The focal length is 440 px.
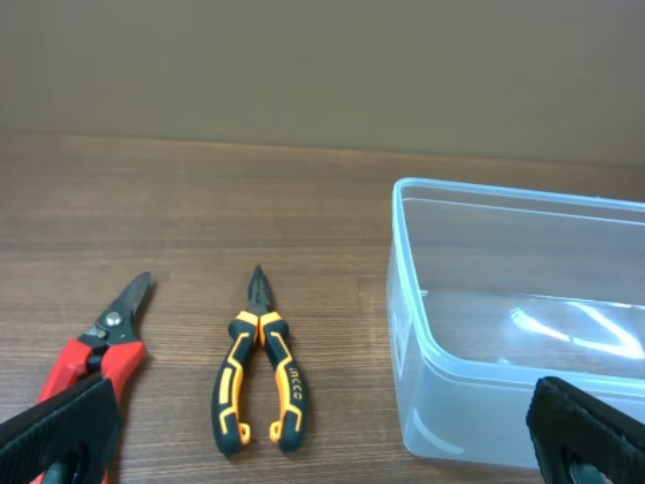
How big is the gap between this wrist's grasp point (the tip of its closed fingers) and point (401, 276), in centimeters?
15.3

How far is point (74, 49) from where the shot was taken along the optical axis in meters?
0.53

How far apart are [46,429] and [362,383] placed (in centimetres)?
24.5

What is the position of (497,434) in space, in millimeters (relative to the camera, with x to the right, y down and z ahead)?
(90, 99, 222)

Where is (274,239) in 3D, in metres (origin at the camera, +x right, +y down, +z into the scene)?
(-0.046, -0.002, 0.428)

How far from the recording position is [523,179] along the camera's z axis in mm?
601

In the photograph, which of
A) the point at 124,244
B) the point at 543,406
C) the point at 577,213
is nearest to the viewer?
the point at 543,406

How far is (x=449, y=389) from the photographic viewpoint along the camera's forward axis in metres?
0.19

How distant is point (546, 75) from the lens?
1.931 ft

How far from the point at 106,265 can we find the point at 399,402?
0.872ft

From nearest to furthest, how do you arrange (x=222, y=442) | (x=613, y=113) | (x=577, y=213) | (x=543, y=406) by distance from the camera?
(x=543, y=406) → (x=222, y=442) → (x=577, y=213) → (x=613, y=113)

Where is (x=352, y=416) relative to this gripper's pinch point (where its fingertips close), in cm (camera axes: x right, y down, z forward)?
(1.9, 7.7, 18.1)

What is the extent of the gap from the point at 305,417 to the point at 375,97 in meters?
0.46

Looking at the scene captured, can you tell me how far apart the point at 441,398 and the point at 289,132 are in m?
0.47

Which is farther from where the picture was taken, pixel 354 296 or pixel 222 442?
pixel 354 296

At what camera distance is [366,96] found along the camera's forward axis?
588 millimetres

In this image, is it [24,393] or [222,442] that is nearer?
[222,442]

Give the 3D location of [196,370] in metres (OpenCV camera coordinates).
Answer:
(-0.085, 0.087, 0.294)

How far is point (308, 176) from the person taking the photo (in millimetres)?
543

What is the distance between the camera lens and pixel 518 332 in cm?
35.2

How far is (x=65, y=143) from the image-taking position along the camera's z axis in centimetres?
55.9

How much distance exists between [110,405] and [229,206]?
386mm

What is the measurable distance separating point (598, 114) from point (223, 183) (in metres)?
0.55

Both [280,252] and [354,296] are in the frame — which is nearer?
[354,296]

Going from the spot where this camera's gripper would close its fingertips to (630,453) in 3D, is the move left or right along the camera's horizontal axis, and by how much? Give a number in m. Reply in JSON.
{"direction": "right", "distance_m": 0.046}

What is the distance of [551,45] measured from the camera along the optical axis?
0.56 metres

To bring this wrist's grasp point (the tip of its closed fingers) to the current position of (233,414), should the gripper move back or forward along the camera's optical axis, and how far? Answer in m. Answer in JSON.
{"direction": "forward", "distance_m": 0.152}
